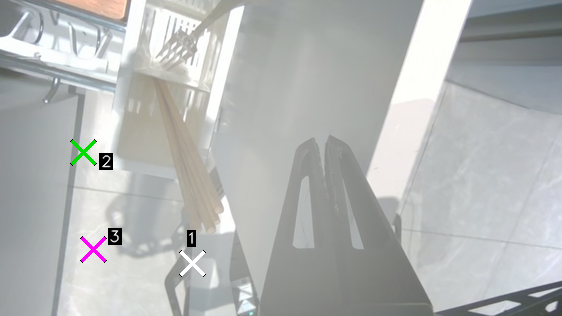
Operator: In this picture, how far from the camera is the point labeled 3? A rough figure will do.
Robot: 93 cm
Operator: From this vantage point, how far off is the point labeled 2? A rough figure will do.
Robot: 82 cm
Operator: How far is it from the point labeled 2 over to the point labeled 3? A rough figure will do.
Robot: 30 cm
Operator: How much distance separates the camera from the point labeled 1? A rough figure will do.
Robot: 73 cm
